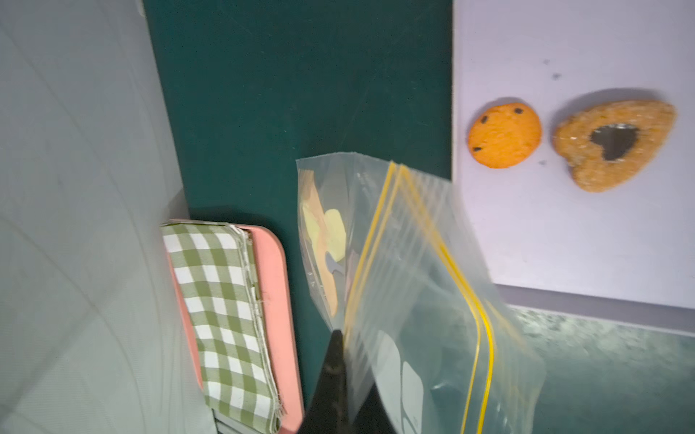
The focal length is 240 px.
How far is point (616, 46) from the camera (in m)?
0.139
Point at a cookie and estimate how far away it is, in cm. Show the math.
Location: (504, 136)
Edges: (497, 106), (511, 166)
Span in the image = √((511 − 497)² + (166 − 106)²) = 62 px
Physical span ≈ 4.0 cm
Depth = focal length × physical span / span in the image = 240 × 4.0 / 62 = 15.5 cm
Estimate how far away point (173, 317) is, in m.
0.381
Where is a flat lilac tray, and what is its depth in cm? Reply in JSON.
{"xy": [564, 244], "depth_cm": 17.0}
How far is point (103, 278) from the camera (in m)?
0.318
